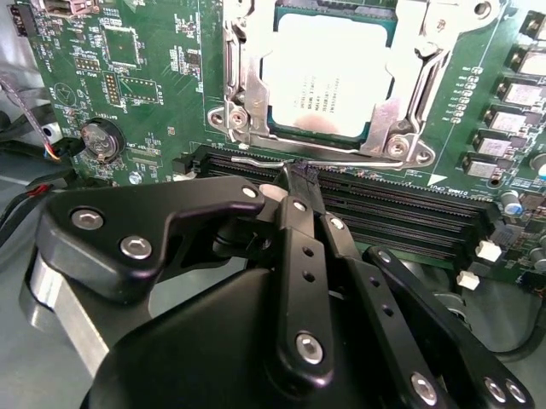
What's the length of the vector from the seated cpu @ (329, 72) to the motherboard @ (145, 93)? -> 9.0 cm
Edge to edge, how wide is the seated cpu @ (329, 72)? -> 4.7 cm
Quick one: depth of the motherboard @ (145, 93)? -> 16.1 cm
